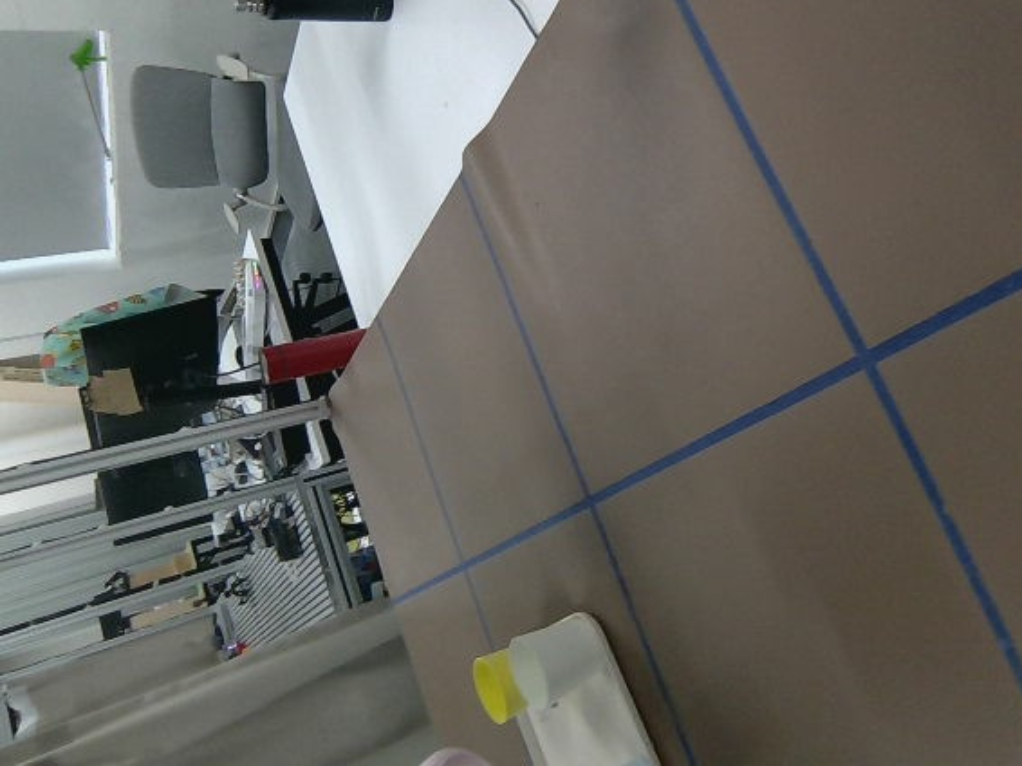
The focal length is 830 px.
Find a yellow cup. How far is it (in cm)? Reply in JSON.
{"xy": [495, 685], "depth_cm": 89.1}
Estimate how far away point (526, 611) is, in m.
1.092
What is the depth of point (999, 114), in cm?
44.2
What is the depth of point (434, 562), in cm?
137.3
